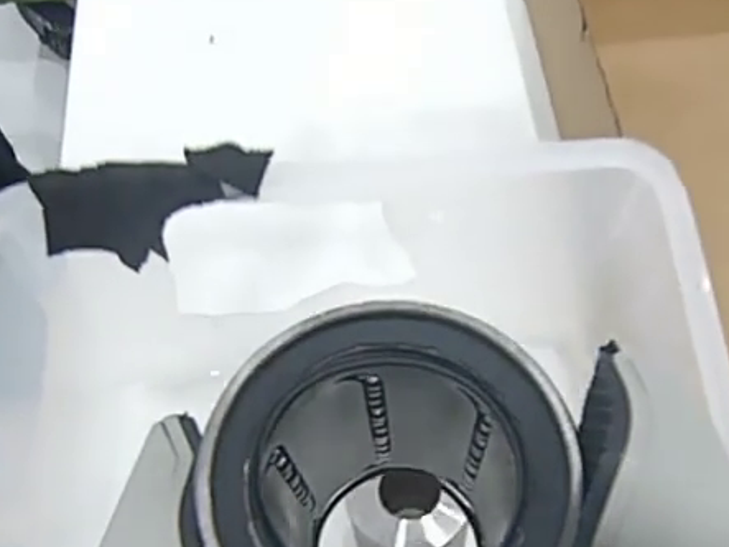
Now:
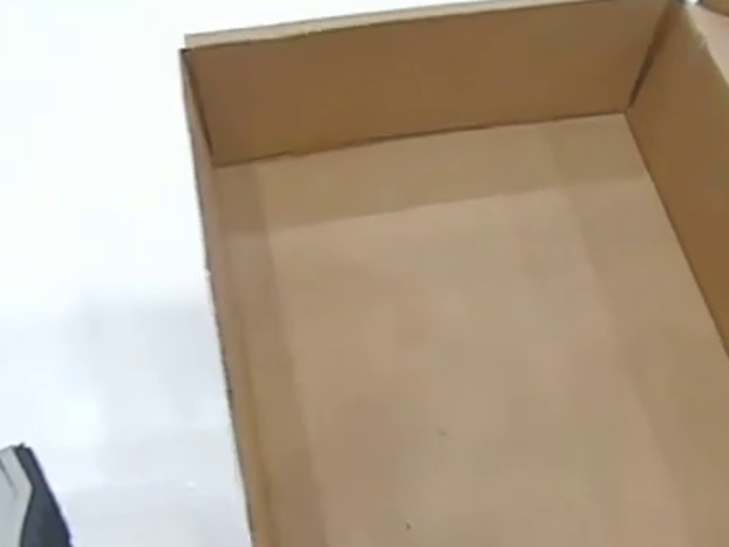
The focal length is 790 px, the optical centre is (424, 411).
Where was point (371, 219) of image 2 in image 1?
[679, 44]
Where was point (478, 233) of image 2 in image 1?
out of view
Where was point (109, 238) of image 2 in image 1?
[435, 51]
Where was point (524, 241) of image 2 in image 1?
out of view
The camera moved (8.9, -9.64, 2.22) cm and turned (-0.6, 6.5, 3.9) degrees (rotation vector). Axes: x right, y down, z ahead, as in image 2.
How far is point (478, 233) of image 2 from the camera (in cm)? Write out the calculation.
Same point in image 1: out of view, so can't triangulate
Depth: about 34.8 cm
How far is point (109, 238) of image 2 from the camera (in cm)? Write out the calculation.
Same point in image 1: (435, 51)
Lens distortion: small
Corrected for the turn = (435, 51) rotated by (0.6, -6.5, -3.9) degrees = (320, 42)
Parallax in x = 320 - 109 = 211 px
Pixels from centre = 320 - 424 = -104 px
Depth = (focal length * move right - pixels from centre * move ahead) / parallax = (790 * 8.9 - (-104) * 2.22) / 211 = (7031 - (-230.88)) / 211 = 7261.88 / 211 = 34.4 cm
